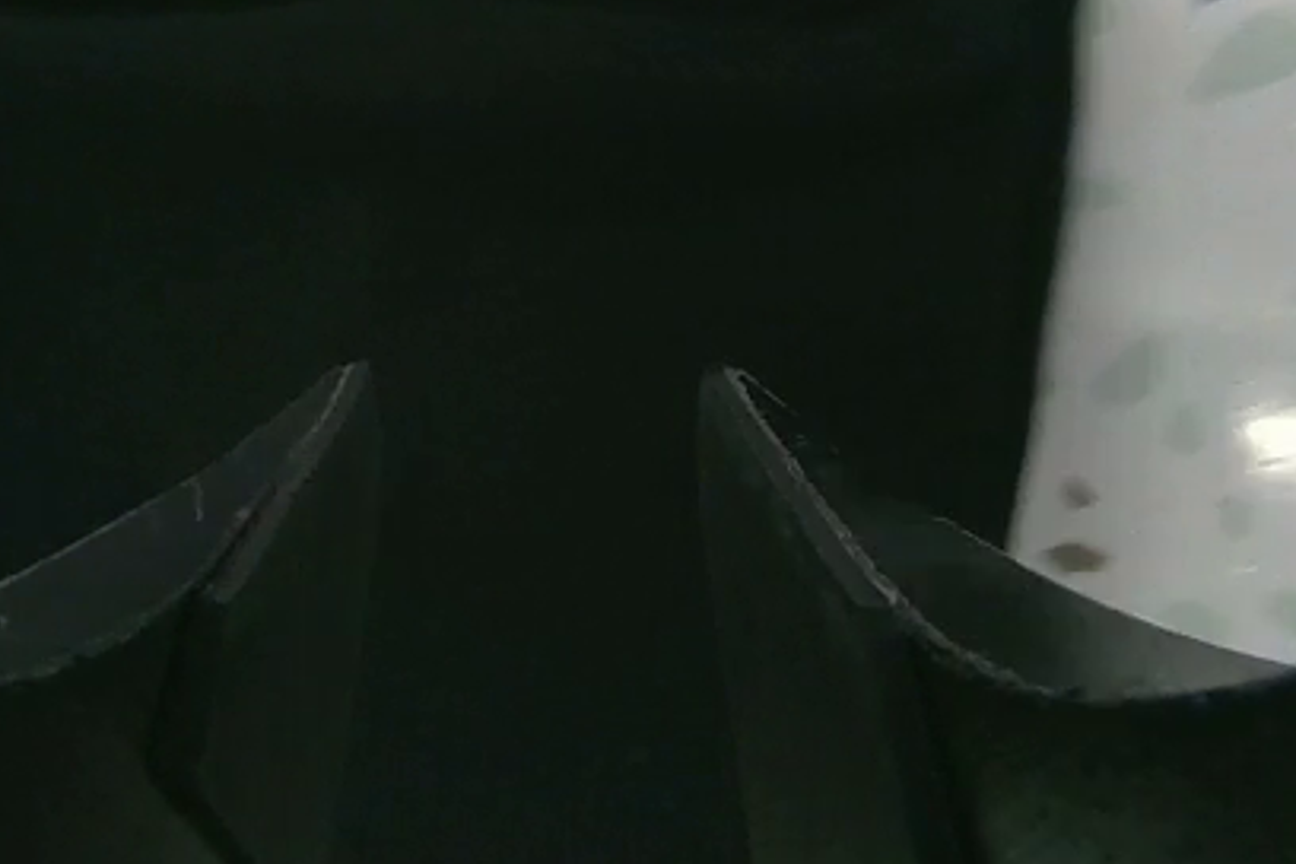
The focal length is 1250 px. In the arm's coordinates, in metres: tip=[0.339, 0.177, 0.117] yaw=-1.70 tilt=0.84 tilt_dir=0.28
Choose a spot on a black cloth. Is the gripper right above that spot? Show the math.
Black cloth: pixel (652, 115)
Where the gripper would land: (736, 292)
Offset right in the picture ≈ -0.014 m
Offset up in the picture ≈ 0.032 m
Picture right, in the arm's axes = (cos(yaw), sin(yaw)) = (cos(-1.70), sin(-1.70)) = (-0.129, -0.992)
Picture up, in the arm's axes = (-sin(yaw), cos(yaw)) = (0.992, -0.129)
Move = offset right · picture right + offset up · picture up = -0.014 · (-0.129, -0.992) + 0.032 · (0.992, -0.129) = (0.034, 0.010) m
New position = tip + move = (0.339, 0.177) + (0.034, 0.010) = (0.373, 0.187) m
Length of the move = √(0.034² + 0.010²) = 0.035 m
Lined up (within 0.02 m)? 0.035 ≥ 0.02, so no
